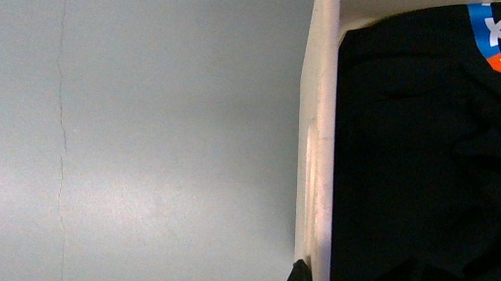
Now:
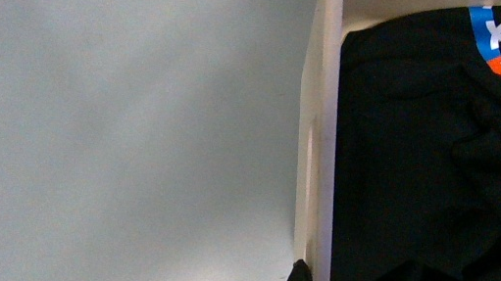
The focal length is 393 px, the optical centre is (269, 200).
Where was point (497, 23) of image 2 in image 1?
[496, 20]
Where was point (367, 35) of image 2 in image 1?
[365, 34]
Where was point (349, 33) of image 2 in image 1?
[347, 32]
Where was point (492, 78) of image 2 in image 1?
[492, 76]
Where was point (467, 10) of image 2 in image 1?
[466, 7]
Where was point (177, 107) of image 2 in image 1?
[174, 105]
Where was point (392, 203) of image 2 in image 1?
[390, 202]
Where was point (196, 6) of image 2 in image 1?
[192, 3]
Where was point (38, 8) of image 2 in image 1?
[32, 5]
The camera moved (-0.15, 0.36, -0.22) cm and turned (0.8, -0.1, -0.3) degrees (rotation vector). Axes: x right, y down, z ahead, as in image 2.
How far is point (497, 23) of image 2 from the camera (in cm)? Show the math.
Match in image 1: (496, 20)
Lens distortion: small
With the camera's turn undone = (496, 20) rotated by (-0.8, 0.1, 0.3) degrees = (496, 28)
Parallax in y = 28 - 23 = 5 px, too small to triangulate
Depth by eye ~ 25.8 cm
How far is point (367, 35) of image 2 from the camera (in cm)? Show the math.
Match in image 1: (365, 34)
Lens distortion: small
With the camera's turn undone = (365, 34) rotated by (-0.8, 0.1, 0.3) degrees = (366, 41)
Parallax in y = 41 - 35 = 6 px, too small to triangulate
Depth by eye ~ 26.9 cm
